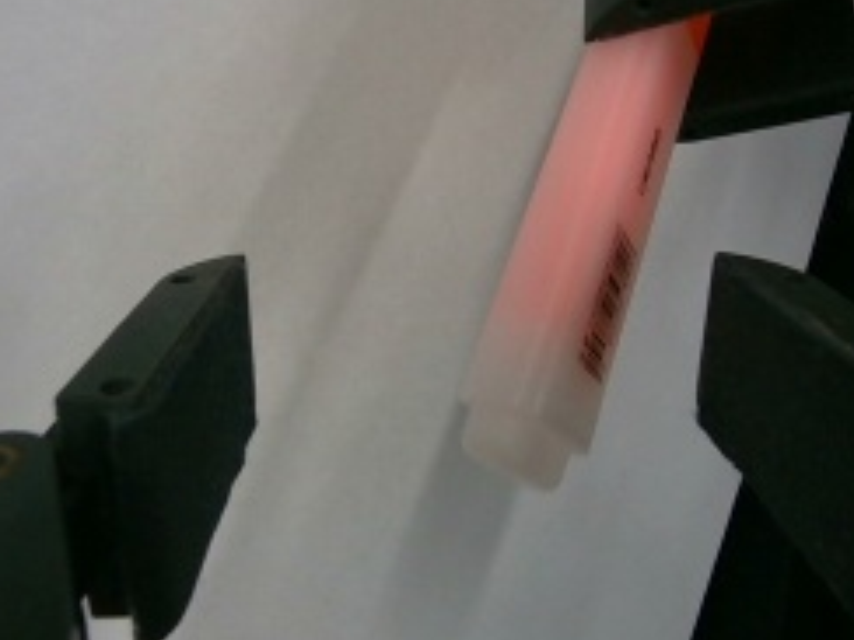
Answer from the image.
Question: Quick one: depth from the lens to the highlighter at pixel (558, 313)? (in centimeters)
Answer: 10.8cm

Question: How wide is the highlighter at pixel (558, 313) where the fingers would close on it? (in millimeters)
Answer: 19mm

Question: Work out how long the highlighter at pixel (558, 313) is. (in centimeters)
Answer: 7.0cm

